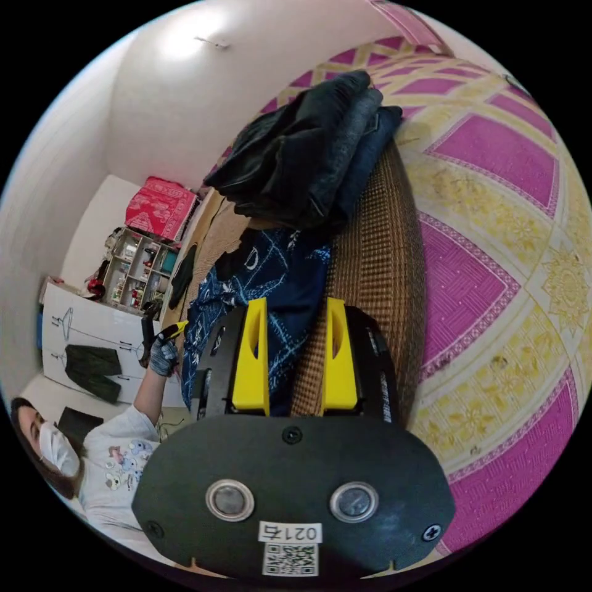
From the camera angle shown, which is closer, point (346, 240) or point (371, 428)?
point (371, 428)

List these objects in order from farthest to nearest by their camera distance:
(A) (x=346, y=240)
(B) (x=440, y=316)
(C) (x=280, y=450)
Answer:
1. (A) (x=346, y=240)
2. (B) (x=440, y=316)
3. (C) (x=280, y=450)

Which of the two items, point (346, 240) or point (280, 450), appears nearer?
point (280, 450)

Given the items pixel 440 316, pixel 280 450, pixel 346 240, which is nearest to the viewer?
pixel 280 450

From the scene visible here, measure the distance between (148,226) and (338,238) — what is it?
3.179 m

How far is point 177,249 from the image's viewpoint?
2500mm

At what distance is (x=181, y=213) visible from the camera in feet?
7.494

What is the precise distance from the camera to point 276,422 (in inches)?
1.89

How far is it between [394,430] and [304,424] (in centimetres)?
3.1

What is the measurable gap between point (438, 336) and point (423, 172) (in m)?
0.211

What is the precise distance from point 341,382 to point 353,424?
22 millimetres

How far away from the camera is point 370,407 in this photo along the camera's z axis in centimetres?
5.8

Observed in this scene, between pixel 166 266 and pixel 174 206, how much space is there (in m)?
1.013

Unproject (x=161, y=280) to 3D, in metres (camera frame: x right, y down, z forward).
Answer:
(-2.338, -0.345, 2.447)

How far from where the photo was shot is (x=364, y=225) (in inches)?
7.66

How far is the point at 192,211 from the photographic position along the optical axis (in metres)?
2.417

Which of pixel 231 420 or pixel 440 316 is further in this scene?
pixel 440 316

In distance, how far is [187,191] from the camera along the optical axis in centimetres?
228.1

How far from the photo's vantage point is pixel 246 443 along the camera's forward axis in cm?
4.2

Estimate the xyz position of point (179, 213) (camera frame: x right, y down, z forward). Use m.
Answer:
(-1.954, -1.440, 2.258)

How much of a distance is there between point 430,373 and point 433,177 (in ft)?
0.757

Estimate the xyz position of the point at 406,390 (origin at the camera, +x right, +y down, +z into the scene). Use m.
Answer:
(0.091, 0.076, 0.120)

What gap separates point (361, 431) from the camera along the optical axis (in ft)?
0.146
